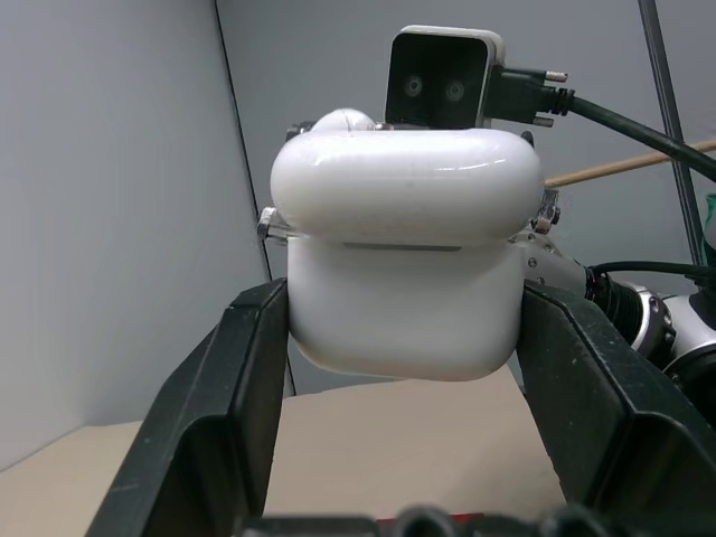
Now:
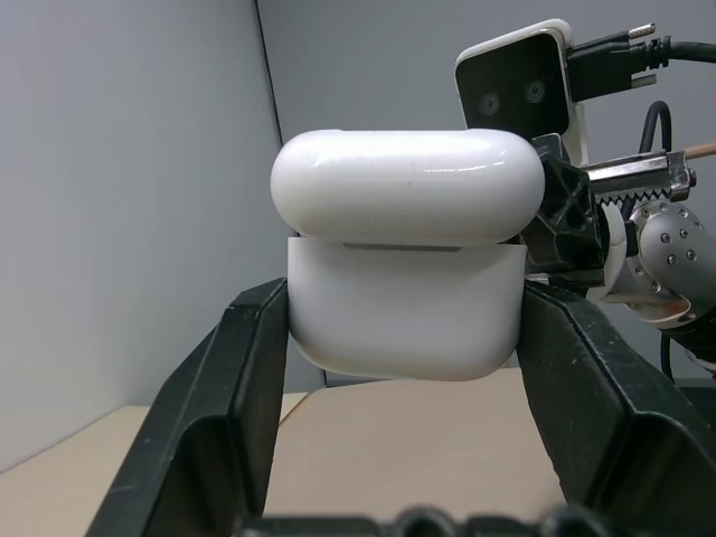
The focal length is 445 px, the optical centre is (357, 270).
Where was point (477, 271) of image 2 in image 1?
moved
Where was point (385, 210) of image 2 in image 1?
moved
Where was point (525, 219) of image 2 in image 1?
on the gripper
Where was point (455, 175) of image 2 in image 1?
moved
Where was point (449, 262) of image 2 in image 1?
moved
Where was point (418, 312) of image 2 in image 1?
moved
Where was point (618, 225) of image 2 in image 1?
hidden
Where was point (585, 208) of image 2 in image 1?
moved
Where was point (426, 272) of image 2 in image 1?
moved
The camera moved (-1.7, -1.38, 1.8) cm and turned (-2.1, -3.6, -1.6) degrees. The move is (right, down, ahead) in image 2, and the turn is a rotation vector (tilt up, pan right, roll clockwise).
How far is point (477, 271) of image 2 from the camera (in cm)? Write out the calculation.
Same point in image 1: it moved, so can't triangulate
Depth ~ 8.7 cm
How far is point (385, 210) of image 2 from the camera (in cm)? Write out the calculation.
Same point in image 1: it moved, so can't triangulate
Depth ~ 7.9 cm
